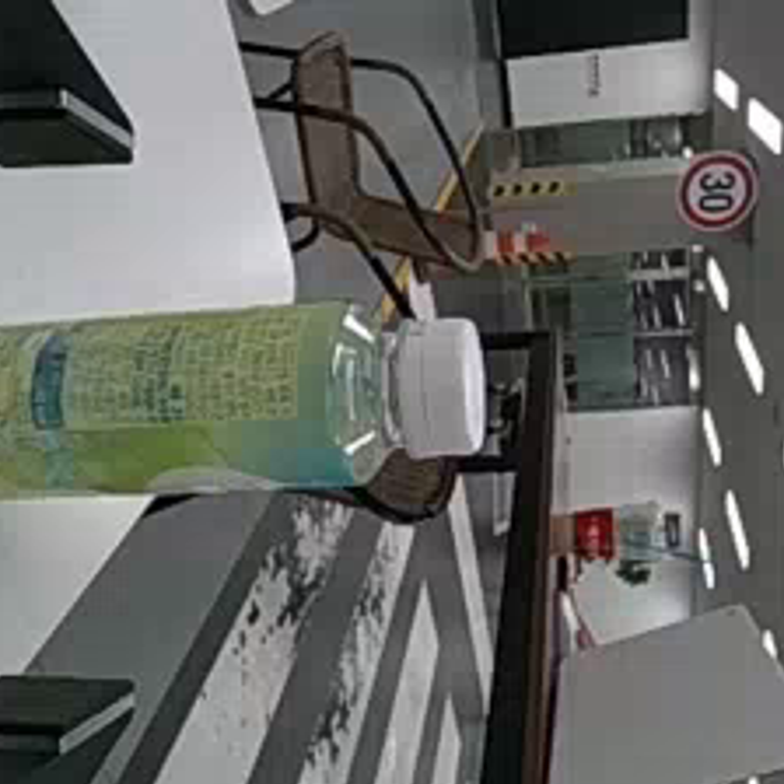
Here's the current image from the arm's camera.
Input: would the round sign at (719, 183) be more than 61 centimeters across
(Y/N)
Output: N
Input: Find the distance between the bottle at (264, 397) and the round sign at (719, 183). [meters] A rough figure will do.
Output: ~4.71 meters
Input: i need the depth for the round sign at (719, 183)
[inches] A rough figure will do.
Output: ~176 inches
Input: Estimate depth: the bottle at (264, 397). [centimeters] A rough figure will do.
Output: ~20 centimeters
